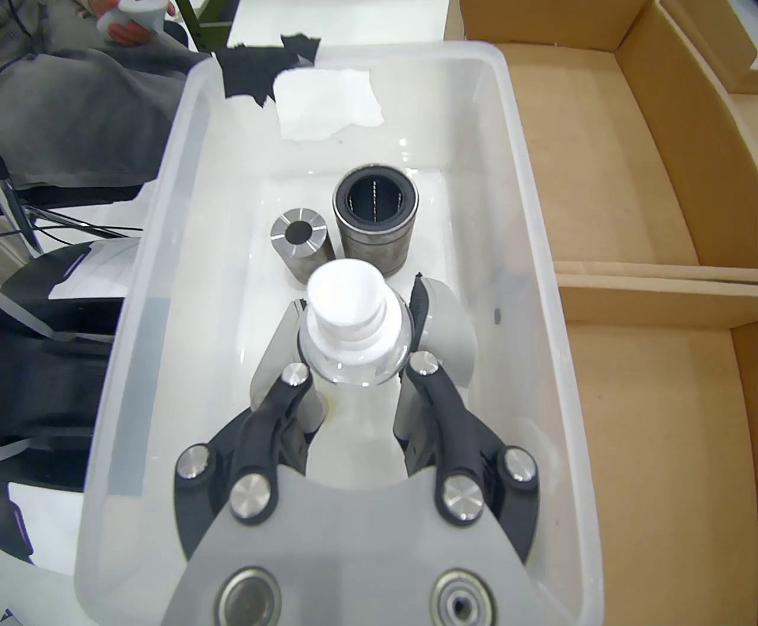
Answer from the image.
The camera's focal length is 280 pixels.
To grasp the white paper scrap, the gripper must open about 1.8 in.
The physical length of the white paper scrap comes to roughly 2.8 in.
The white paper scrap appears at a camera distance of 7.7 in.
